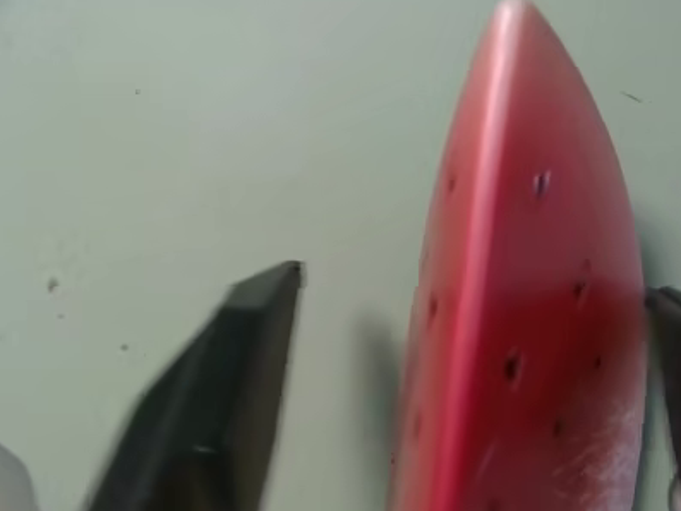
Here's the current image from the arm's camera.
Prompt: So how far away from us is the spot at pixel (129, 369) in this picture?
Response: 16.8 cm.

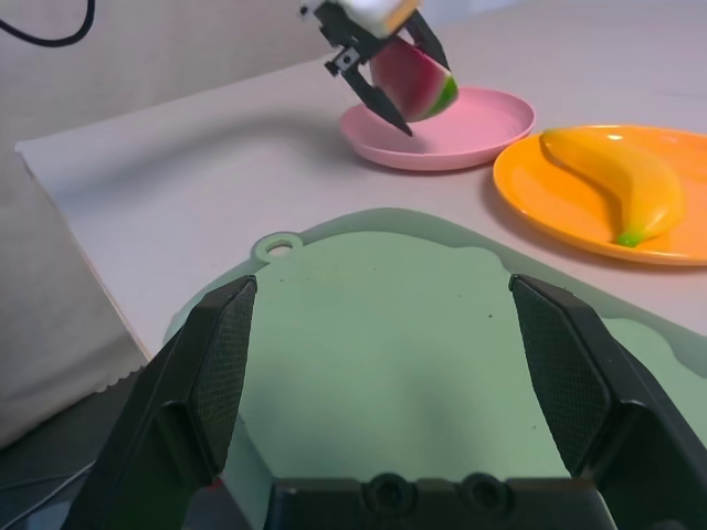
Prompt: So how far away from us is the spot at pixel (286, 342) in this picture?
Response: 24.3 cm.

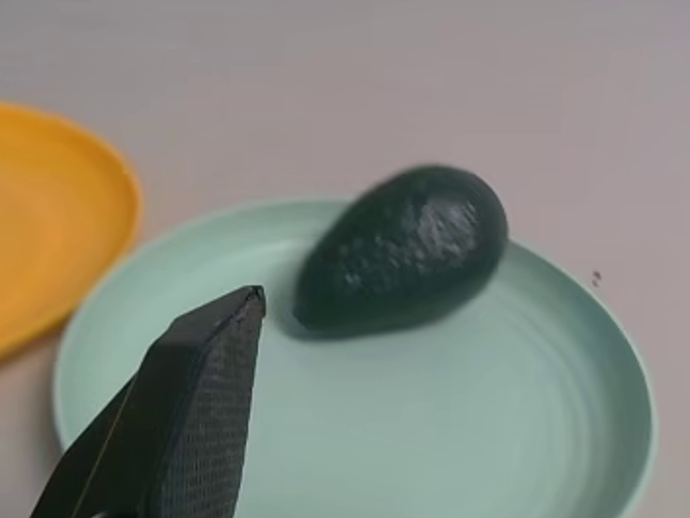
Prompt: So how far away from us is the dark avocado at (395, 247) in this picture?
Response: 25.7 cm.

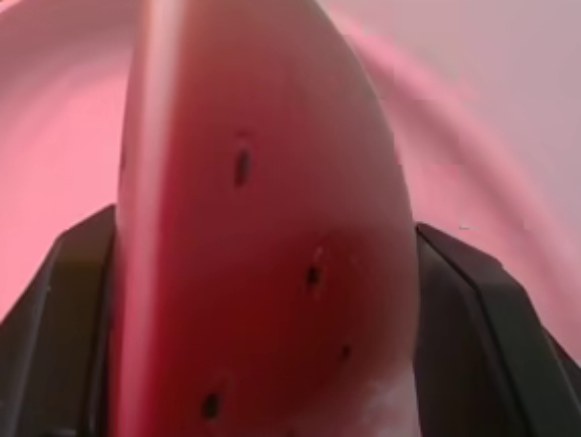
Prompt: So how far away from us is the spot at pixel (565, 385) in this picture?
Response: 9.1 cm.

